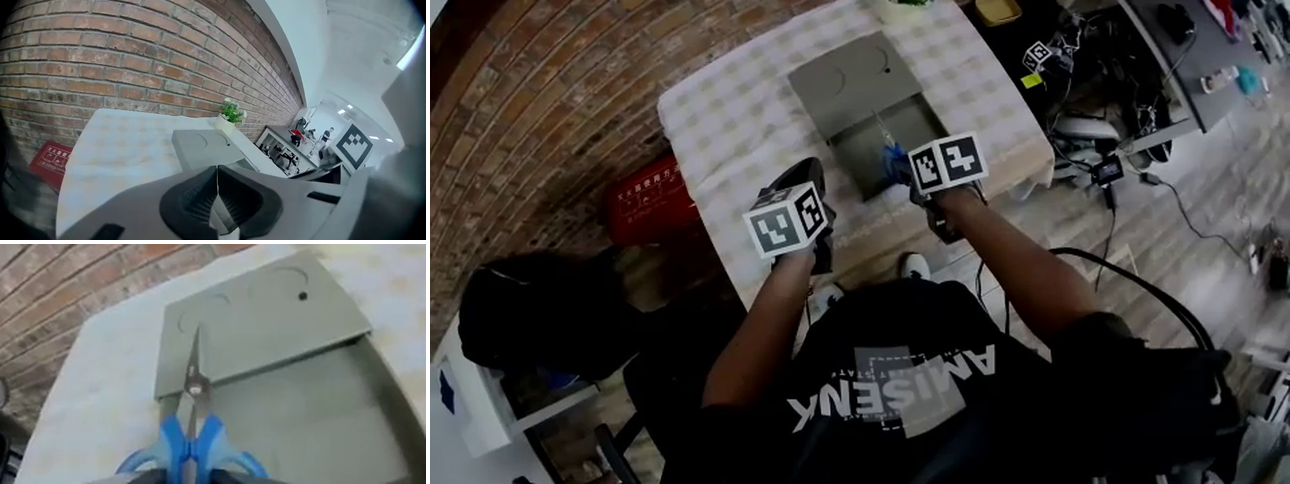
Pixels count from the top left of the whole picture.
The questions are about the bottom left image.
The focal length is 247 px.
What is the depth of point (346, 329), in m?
0.22
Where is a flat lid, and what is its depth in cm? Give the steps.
Pixel: (257, 323)
Edges: (159, 352), (343, 291)
Size in pixels = sqrt((343 - 159)**2 + (352 - 291)**2) = 194 px
Actual size ~ 23.6 cm
Distance from the camera = focal length * actual size / size in pixels = 247 * 23.6 / 194 = 30.0 cm
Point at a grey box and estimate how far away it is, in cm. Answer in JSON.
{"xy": [346, 421], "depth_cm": 20.5}
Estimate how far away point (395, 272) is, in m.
0.29
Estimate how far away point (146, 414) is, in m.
0.33
